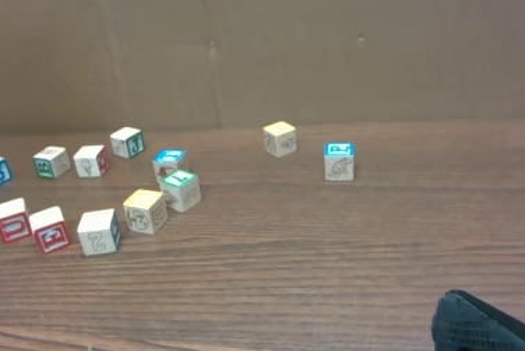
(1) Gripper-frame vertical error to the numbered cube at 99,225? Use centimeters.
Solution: It's 16.8 cm down.
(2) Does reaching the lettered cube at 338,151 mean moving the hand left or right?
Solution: Should be right.
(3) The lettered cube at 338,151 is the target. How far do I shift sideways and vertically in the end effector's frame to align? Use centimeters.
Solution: The gripper should go 12.4 cm right and 13.2 cm down.
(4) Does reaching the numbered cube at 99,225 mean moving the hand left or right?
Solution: Should be left.
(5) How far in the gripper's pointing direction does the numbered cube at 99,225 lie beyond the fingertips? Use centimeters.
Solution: 27.3 cm ahead.
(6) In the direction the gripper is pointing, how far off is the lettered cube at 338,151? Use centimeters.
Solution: Roughly 35.8 cm ahead of the tips.
